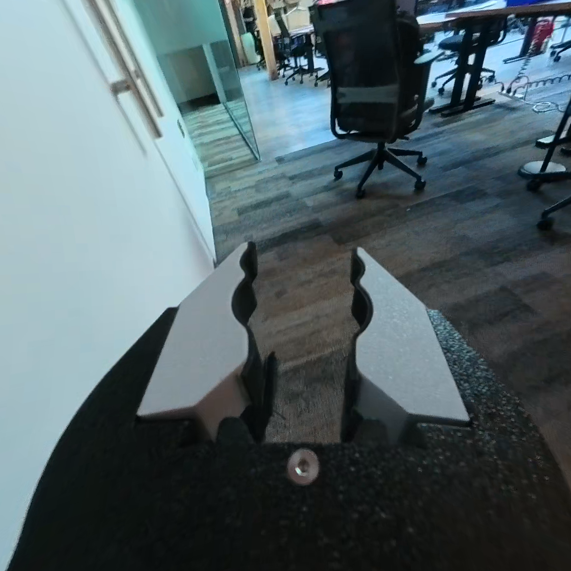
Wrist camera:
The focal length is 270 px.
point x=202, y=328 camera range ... 3 inches
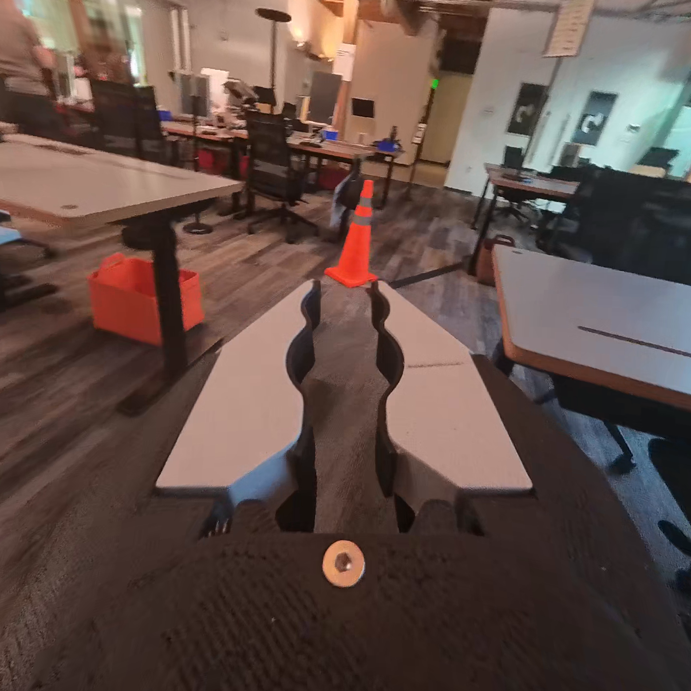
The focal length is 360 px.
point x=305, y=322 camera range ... 4 inches
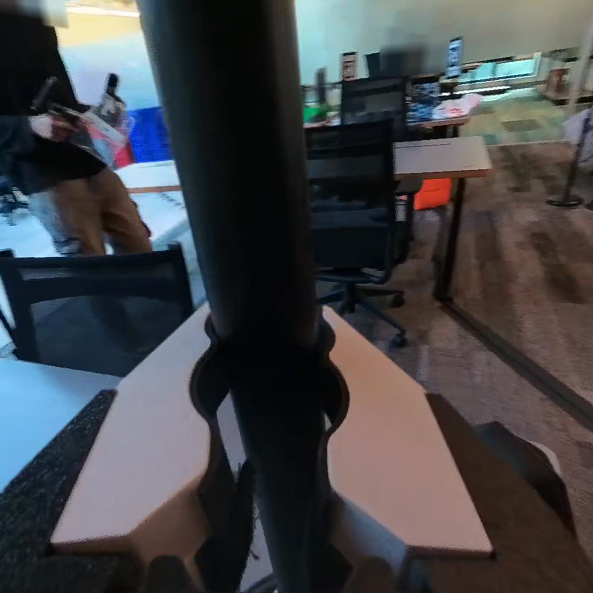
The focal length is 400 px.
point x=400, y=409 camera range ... 3 inches
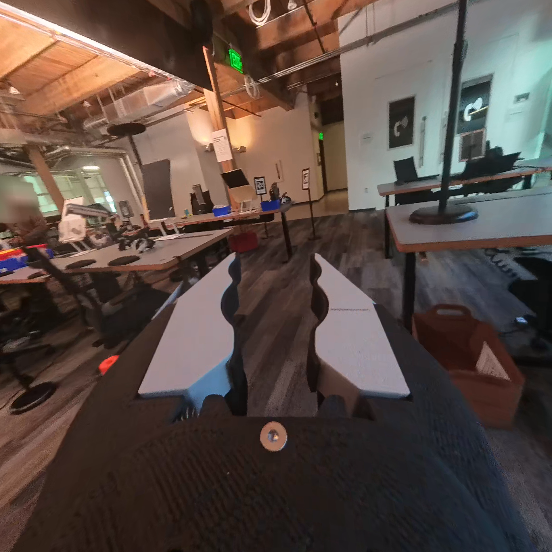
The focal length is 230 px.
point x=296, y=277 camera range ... 106 inches
